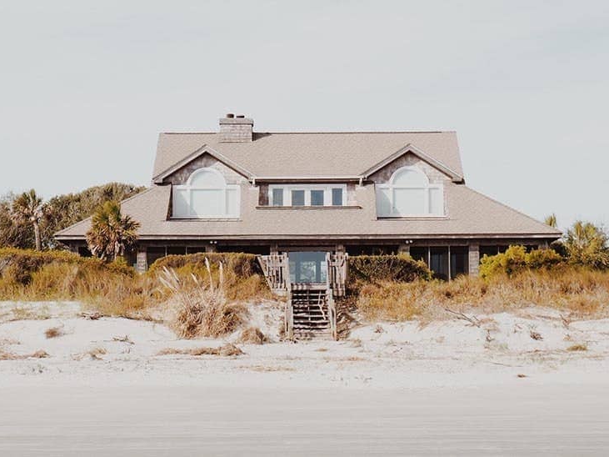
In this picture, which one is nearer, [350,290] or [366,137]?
[350,290]

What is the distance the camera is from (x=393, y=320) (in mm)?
22756

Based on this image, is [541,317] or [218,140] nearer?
[541,317]

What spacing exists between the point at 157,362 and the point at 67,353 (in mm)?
2708

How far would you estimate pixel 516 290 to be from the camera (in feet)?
81.7

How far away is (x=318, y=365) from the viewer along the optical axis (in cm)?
1698

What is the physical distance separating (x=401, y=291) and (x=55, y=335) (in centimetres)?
914

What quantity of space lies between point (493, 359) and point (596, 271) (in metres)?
10.9

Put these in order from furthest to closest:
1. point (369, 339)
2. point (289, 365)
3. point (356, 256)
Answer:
1. point (356, 256)
2. point (369, 339)
3. point (289, 365)

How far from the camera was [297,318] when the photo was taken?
22807mm

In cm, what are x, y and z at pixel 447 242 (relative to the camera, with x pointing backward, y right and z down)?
(-3614, 560, 54)

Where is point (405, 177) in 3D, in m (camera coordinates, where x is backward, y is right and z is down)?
(-38.66, 4.22, -2.15)

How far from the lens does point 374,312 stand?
23.4m

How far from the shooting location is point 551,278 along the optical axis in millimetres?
25825

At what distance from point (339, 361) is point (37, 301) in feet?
32.0

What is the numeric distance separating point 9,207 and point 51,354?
29.0m

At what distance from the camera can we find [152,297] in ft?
79.1

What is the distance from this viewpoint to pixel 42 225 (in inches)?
1789

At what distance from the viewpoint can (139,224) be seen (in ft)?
107

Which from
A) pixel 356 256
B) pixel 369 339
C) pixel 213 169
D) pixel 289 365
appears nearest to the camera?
pixel 289 365

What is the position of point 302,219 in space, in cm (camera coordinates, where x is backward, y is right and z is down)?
(-3705, -10, -35)

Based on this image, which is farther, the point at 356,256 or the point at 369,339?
the point at 356,256

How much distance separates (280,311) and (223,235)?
12478 millimetres
